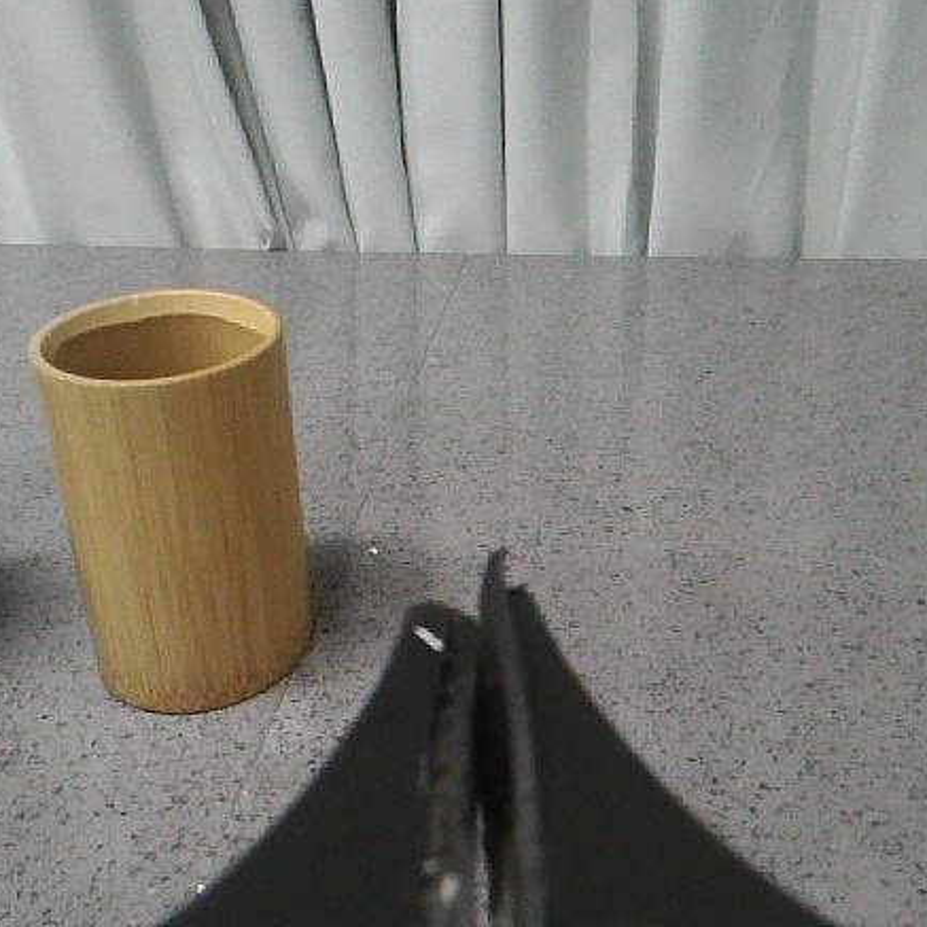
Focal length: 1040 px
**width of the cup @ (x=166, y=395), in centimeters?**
7.5 cm

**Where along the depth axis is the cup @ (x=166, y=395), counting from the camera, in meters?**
0.318 m

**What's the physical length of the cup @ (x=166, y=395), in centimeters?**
15.1 cm

